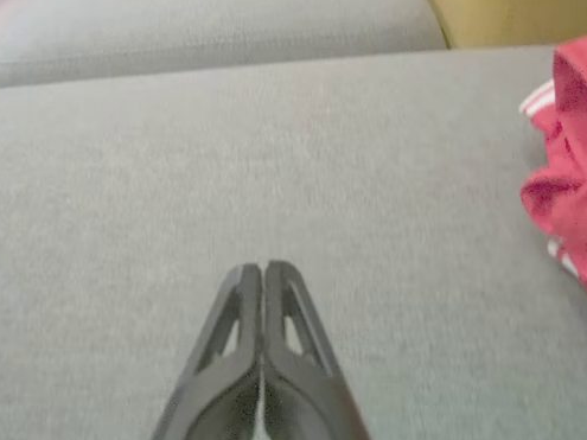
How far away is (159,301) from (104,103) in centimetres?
22.0

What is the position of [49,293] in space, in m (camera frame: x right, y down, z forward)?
(-0.108, 0.032, 0.250)

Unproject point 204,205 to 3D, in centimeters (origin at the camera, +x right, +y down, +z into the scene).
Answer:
(-4.5, -0.7, 29.0)

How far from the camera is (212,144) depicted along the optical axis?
34.0cm

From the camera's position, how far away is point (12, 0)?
7.077ft

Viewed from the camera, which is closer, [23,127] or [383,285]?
[383,285]

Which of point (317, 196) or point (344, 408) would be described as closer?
point (344, 408)

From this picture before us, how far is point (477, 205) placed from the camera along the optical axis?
0.909 feet

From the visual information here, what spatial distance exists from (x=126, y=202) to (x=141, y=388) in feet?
0.381

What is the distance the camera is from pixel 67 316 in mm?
240

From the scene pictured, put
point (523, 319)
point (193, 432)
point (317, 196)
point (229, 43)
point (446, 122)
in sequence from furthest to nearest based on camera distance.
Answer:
point (229, 43) → point (446, 122) → point (317, 196) → point (523, 319) → point (193, 432)

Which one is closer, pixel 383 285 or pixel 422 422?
pixel 422 422

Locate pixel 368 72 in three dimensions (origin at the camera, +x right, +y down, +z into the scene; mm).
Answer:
(52, -104, 420)

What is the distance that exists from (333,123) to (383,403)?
0.191 metres

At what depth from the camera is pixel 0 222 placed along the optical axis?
0.962 ft

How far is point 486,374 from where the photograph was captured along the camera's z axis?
0.208 meters

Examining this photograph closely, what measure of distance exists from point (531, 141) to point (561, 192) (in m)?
0.094

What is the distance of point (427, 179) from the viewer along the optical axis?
0.297 m

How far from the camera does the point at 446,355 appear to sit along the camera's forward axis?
0.705 feet

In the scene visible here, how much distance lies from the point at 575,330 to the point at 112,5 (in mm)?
645

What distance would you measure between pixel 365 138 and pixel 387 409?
172mm

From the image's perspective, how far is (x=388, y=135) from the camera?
333 millimetres

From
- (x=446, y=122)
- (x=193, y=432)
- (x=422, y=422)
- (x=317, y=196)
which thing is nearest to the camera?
(x=193, y=432)
